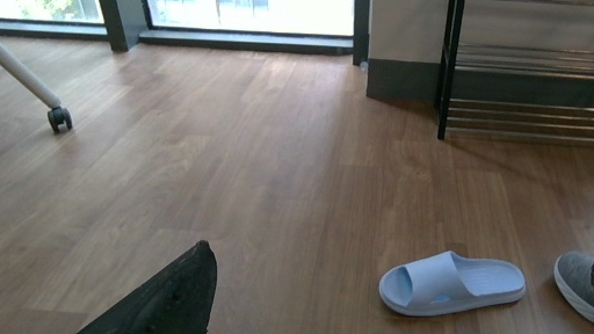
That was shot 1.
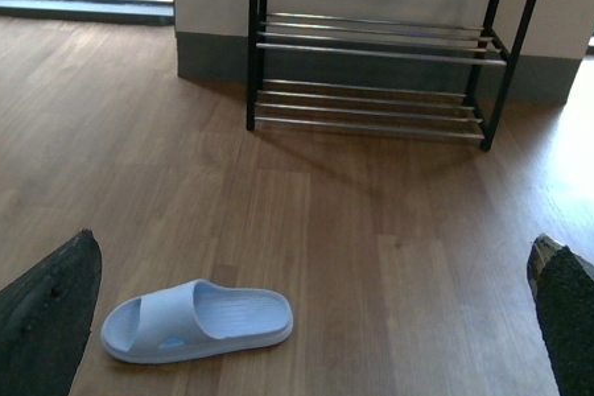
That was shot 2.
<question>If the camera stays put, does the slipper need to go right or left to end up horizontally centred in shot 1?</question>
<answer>left</answer>
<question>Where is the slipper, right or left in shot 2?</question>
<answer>left</answer>
